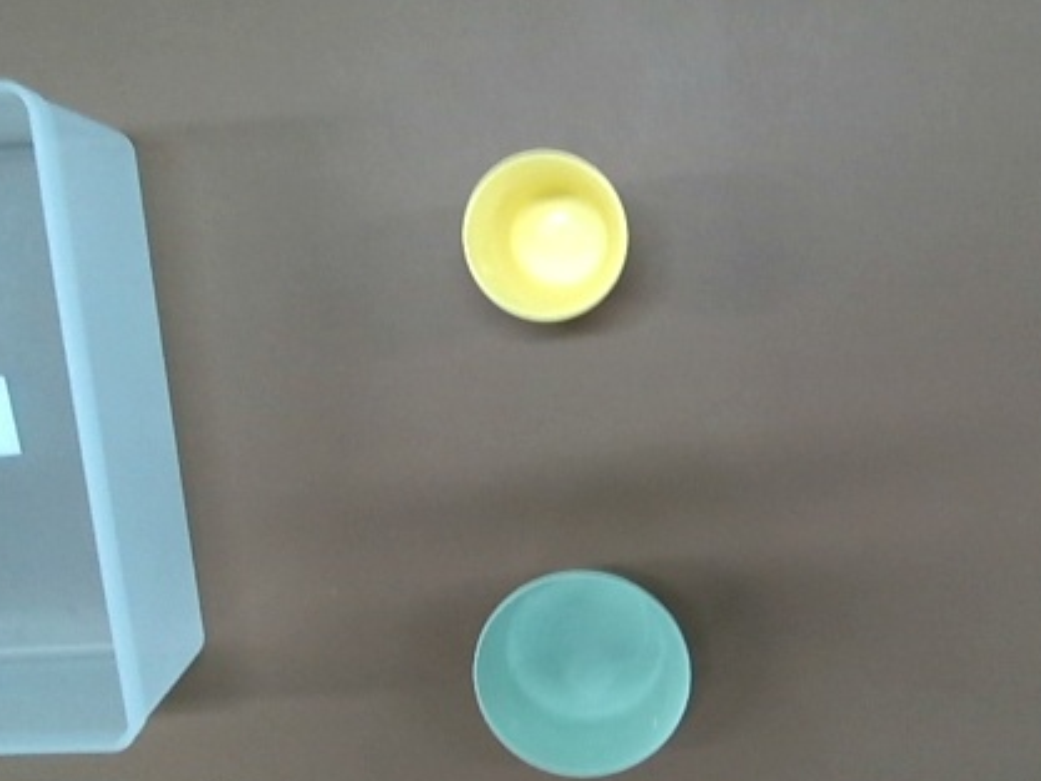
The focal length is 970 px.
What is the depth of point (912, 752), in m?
0.584
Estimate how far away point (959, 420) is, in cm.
54.5
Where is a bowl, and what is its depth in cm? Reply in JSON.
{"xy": [580, 672], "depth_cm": 58.1}
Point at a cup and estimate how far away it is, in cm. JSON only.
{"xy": [545, 238], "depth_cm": 52.4}
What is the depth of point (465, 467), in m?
0.557
